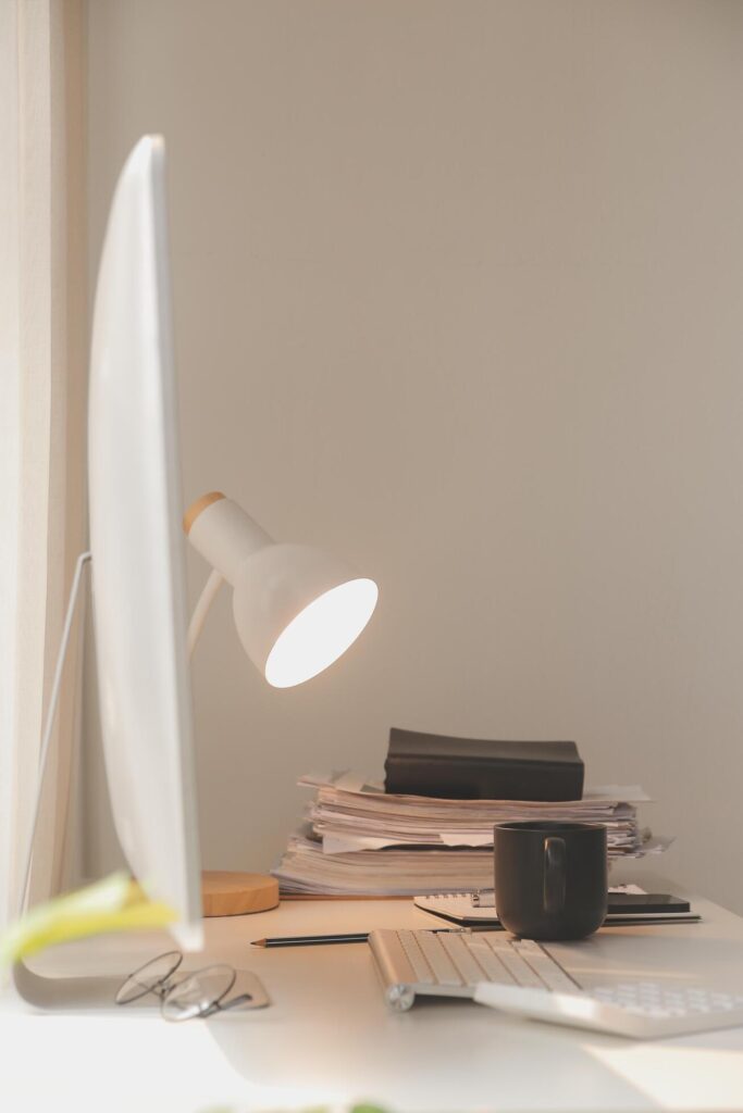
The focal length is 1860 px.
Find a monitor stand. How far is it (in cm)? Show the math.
Pixel: (21, 973)
Endpoints: (58, 1007), (85, 552)
Size in the image = sqrt((85 - 58)^2 + (1007 - 552)^2) = 456 px
True size ≈ 28.6 cm
Depth = focal length * true size / size in the image = 1860 * 28.6 / 456 = 116.7 cm
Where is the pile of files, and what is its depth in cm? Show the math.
Pixel: (426, 836)
Endpoints: (286, 849), (638, 820)
Size in the image = sqrt((638 - 286)^2 + (849 - 820)^2) = 353 px
True size ≈ 28.7 cm
Depth = focal length * true size / size in the image = 1860 * 28.7 / 353 = 151.2 cm
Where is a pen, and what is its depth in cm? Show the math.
Pixel: (341, 937)
Endpoints: (251, 943), (499, 928)
Size in the image = sqrt((499 - 251)^2 + (943 - 928)^2) = 248 px
True size ≈ 17.6 cm
Depth = focal length * true size / size in the image = 1860 * 17.6 / 248 = 132.0 cm
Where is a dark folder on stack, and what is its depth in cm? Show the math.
Pixel: (482, 767)
Endpoints: (384, 762), (583, 774)
Size in the image = sqrt((583 - 384)^2 + (774 - 762)^2) = 199 px
True size ≈ 16.3 cm
Depth = focal length * true size / size in the image = 1860 * 16.3 / 199 = 152.4 cm
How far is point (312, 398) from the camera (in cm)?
176.8
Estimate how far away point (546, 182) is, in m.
1.79
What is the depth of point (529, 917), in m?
1.29
